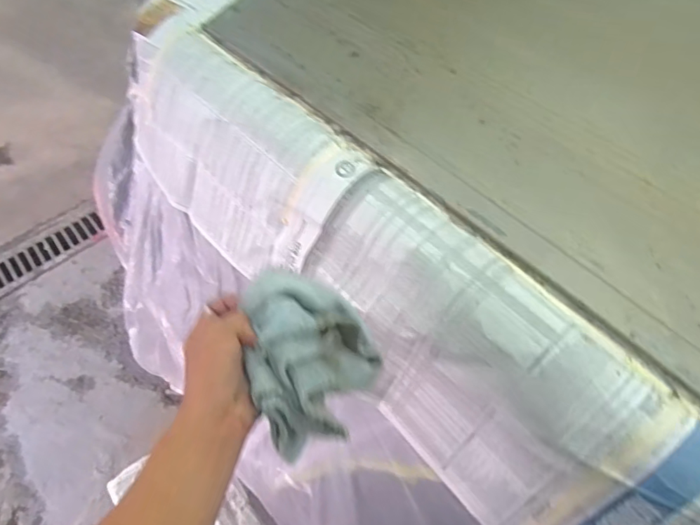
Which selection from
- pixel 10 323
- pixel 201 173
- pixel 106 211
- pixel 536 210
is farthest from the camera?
pixel 10 323

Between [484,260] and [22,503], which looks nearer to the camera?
[484,260]

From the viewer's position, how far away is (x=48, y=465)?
2035mm

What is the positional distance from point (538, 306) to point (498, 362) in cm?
7.7

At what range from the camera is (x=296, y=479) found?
94.3 centimetres

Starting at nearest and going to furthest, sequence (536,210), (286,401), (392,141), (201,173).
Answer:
(286,401)
(536,210)
(392,141)
(201,173)

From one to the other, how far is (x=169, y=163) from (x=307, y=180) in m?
0.358

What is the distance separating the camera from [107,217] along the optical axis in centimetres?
119.2

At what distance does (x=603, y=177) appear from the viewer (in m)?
0.644

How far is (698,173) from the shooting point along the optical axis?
64.7 cm

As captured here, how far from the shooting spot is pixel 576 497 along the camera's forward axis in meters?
0.535

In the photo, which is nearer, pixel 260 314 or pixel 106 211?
pixel 260 314

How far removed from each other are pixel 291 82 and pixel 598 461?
674mm

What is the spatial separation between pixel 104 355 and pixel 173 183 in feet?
5.108

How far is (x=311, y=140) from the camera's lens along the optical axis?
0.731m

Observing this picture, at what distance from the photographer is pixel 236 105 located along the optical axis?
0.799 meters

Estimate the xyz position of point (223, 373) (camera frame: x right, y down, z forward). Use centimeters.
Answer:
(-10.4, 9.1, 41.8)

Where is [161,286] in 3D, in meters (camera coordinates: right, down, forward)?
(-0.404, 0.052, 1.085)

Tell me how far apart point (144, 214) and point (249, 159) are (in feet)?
1.281

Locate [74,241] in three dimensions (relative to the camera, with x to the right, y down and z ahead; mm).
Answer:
(-1377, -107, 2540)

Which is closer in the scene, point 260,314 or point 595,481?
point 260,314

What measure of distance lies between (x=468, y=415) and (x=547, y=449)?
96mm

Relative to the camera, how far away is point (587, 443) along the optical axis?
0.508 metres
